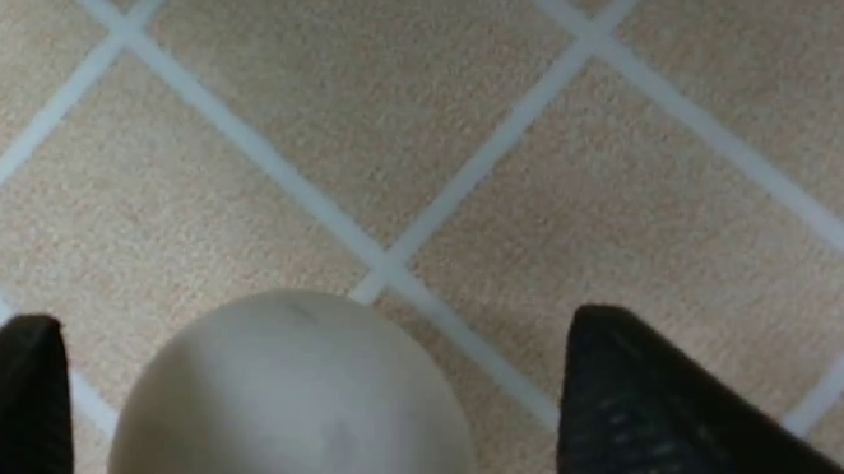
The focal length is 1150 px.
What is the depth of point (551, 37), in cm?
14.7
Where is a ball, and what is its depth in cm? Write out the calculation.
Location: (291, 422)
Edge pixels: (123, 411), (462, 411)
Size in pixels = 462 - 123 = 339 px
Actual size ≈ 3.5 cm
Depth = focal length × actual size / size in pixels = 1150 × 3.5 / 339 = 11.9 cm
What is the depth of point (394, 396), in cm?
11.4
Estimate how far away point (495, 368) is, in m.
0.144
